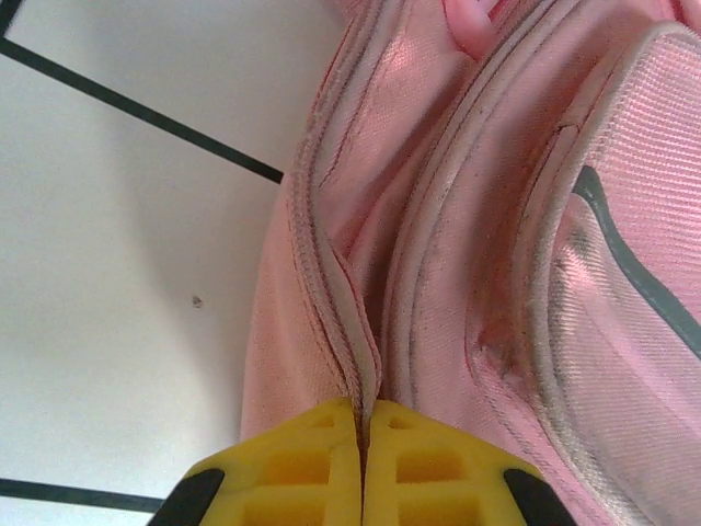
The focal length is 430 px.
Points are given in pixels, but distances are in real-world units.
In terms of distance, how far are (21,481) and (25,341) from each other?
34mm

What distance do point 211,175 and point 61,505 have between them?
0.10 metres

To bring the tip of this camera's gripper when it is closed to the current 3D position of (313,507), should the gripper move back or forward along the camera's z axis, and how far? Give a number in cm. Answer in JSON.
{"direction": "back", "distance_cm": 3.6}

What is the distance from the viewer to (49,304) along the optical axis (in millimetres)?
108

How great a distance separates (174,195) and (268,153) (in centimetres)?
3.1

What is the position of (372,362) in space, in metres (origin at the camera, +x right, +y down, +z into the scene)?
(0.005, 0.021, 0.094)

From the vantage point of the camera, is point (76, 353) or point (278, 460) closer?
point (278, 460)

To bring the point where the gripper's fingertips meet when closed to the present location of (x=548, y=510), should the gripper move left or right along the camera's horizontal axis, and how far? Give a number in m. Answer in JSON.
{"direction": "right", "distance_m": 0.024}

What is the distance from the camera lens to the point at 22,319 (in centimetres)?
10.6

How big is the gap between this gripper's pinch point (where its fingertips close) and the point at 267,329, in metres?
0.04

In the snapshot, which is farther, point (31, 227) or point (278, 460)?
point (31, 227)

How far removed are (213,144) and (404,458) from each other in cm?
10.0

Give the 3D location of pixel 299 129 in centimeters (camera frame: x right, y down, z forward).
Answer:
(-1.6, -4.3, 13.8)

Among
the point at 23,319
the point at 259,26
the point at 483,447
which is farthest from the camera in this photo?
the point at 259,26

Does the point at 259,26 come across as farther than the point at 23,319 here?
Yes

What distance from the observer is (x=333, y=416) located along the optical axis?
0.08 metres

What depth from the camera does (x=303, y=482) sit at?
7.2 centimetres

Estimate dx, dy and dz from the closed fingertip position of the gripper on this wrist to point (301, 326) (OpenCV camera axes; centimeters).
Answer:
(-1.2, -2.0, 0.9)

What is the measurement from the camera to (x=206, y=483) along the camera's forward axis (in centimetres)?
6.0

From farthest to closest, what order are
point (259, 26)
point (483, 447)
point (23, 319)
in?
point (259, 26), point (23, 319), point (483, 447)

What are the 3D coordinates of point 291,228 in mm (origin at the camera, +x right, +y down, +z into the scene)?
(-14, -9, 107)

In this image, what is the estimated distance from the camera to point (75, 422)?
4.35 inches

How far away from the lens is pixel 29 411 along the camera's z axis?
0.11 metres

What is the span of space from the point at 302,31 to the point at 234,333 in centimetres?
9.8

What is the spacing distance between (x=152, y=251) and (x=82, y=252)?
17mm

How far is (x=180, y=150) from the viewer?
12.2 cm

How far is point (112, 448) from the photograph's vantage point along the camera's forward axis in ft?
0.37
